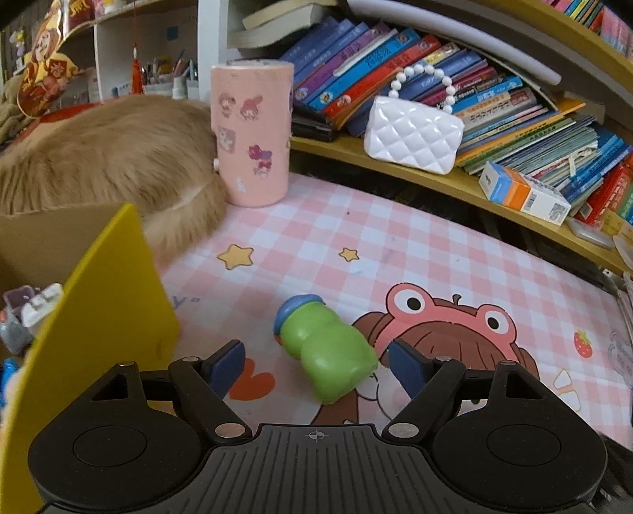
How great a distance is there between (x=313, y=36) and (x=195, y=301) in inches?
15.68

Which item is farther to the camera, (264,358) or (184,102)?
(184,102)

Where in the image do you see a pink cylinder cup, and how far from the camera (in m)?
(251, 135), 0.268 m

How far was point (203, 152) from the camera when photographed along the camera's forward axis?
0.999ft

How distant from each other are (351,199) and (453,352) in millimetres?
225

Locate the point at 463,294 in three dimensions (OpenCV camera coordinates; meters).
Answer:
(0.146, 0.023, 0.272)

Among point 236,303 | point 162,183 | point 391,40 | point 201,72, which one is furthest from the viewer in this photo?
point 201,72

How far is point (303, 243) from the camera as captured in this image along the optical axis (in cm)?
29.7

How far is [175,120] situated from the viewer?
0.29 metres

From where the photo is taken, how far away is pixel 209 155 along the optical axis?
312mm

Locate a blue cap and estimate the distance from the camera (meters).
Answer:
(294, 305), 0.197 meters

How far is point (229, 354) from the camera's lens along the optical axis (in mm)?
116

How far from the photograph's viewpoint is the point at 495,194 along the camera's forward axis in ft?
1.09

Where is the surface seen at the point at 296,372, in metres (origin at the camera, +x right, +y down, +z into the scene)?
(-0.015, 0.071, 0.201)

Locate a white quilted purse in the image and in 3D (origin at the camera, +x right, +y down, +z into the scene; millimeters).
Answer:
[412, 137], at (118, -171, 333)

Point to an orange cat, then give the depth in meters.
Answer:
[103, 158], 0.245 meters

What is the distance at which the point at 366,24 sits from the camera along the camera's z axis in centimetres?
30.3

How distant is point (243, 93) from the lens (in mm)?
237

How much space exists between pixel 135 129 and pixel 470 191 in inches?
16.87

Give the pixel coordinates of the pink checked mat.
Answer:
(356, 237)

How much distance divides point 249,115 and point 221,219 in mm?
116
